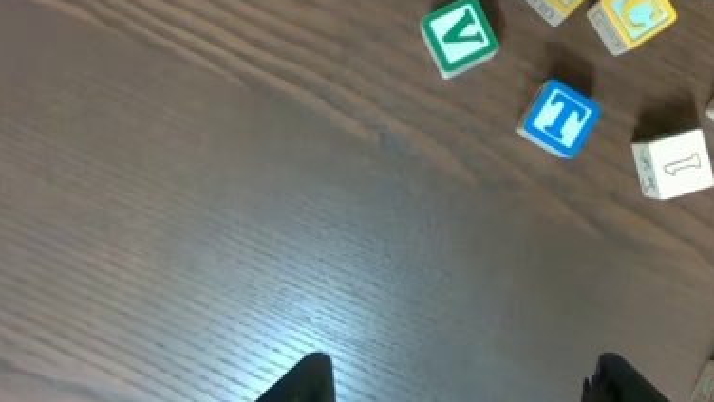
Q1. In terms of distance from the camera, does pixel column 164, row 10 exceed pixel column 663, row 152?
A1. Yes.

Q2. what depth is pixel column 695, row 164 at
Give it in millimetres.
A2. 287 mm.

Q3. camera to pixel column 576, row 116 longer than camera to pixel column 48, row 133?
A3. No.

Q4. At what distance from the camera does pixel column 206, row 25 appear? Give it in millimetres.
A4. 342 mm.

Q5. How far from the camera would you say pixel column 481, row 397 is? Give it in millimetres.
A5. 344 mm.

